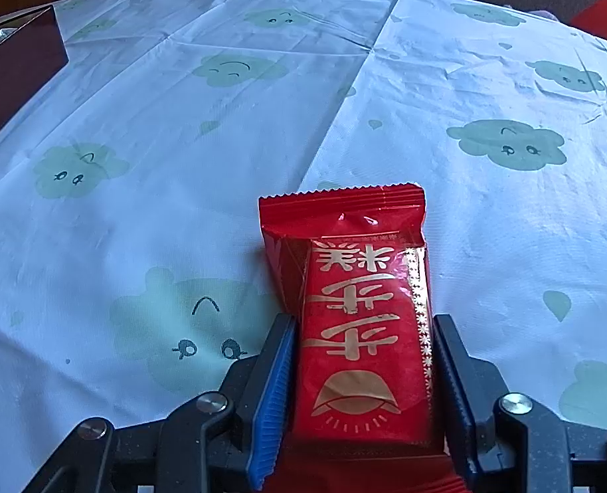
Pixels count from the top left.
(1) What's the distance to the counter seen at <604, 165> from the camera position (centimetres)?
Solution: about 17.4 centimetres
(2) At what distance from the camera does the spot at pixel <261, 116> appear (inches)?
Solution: about 8.4 inches
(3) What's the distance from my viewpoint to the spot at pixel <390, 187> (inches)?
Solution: about 5.8 inches
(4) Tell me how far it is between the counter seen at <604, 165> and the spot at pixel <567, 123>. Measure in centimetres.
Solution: about 4.0 centimetres
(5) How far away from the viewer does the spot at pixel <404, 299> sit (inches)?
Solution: about 4.4 inches
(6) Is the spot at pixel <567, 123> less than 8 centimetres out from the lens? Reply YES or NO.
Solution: NO
